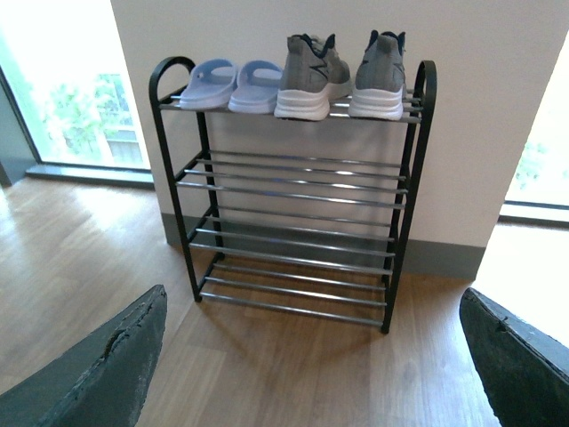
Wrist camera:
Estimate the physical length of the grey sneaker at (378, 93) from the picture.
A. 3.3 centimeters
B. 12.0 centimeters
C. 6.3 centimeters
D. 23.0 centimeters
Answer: B.
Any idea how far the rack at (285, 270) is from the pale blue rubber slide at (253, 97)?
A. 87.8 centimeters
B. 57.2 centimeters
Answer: B.
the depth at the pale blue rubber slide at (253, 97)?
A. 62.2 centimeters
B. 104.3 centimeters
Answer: A.
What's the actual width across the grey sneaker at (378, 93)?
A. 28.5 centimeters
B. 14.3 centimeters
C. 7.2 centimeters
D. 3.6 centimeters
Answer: C.
